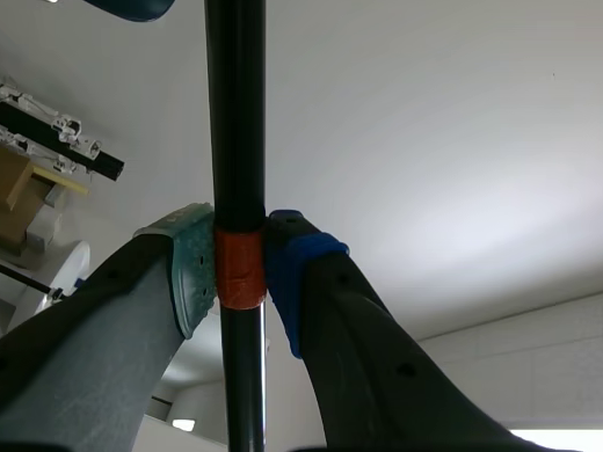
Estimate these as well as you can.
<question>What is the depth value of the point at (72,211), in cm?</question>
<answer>246.9</answer>
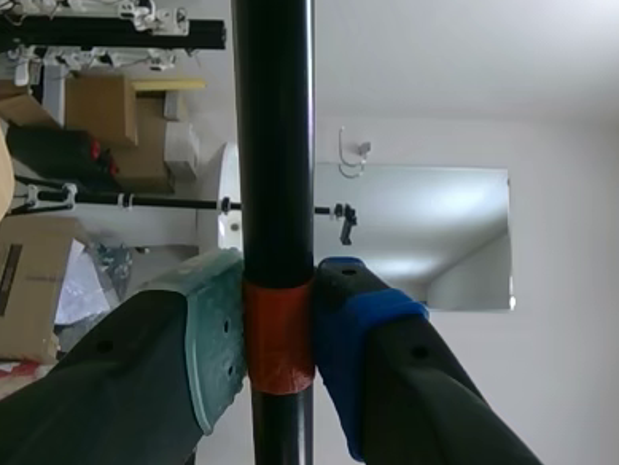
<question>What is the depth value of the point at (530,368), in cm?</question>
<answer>259.3</answer>
